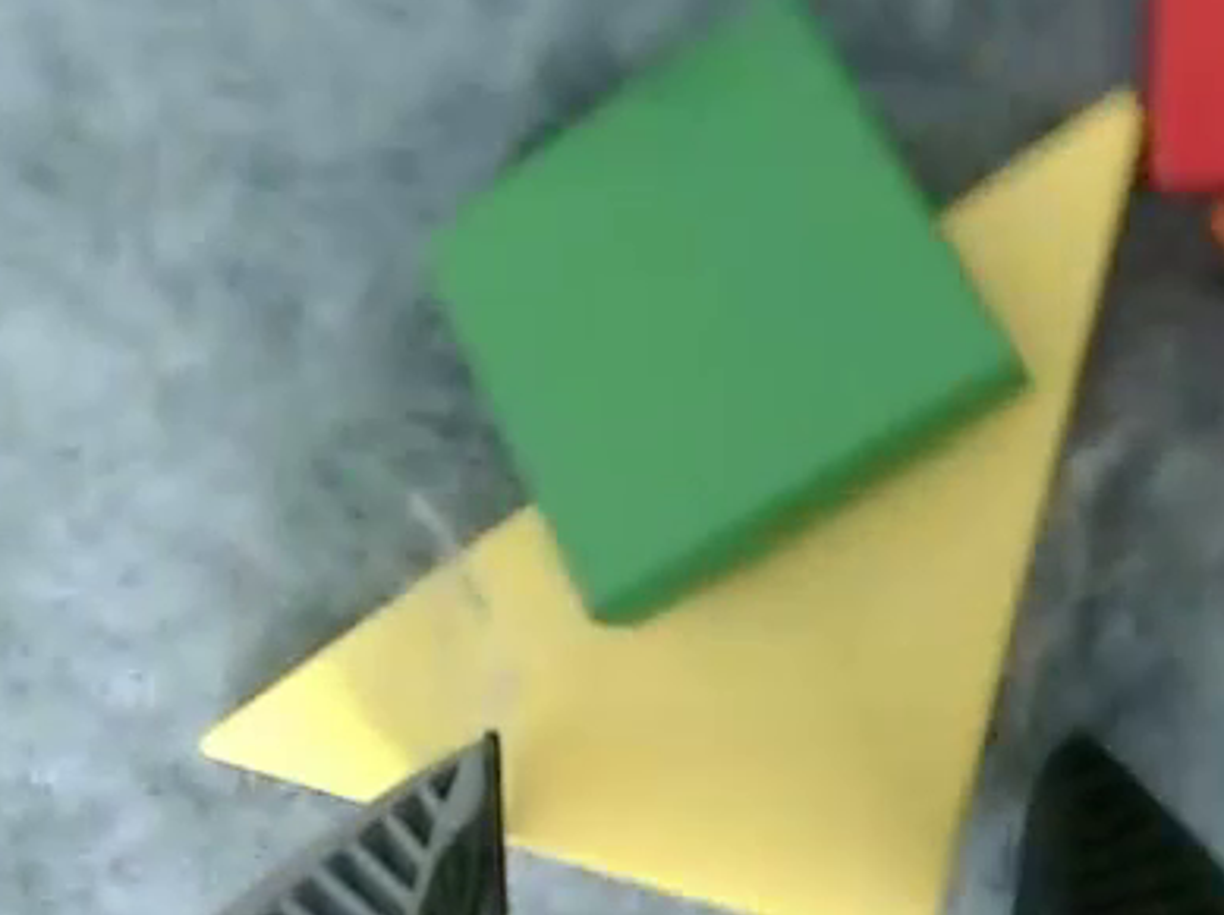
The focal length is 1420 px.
camera to the yellow triangle located at (756, 734) distance pls
(Unit: cm) Round it.
Answer:
12cm
Please work out how wide the green square located at (715, 297) is. (Unit: cm) Round it.
Answer:
4cm
camera to the green square located at (715, 297) distance pls
(Unit: cm) Round it.
Answer:
11cm
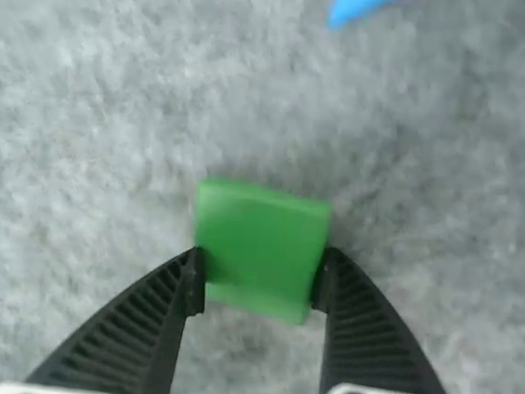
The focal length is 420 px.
camera to the green square located at (260, 233) distance pls
(Unit: cm) Round it.
Answer:
11cm
